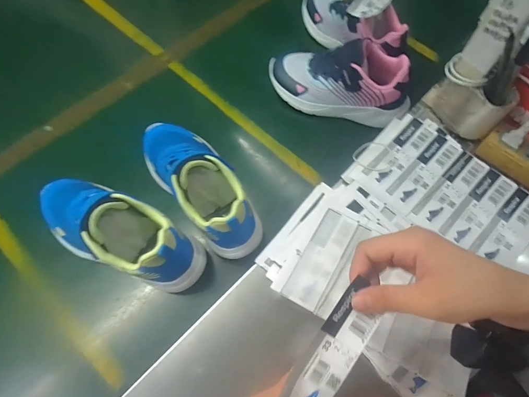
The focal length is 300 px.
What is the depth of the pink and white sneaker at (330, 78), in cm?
45.9
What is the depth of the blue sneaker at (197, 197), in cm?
38.0
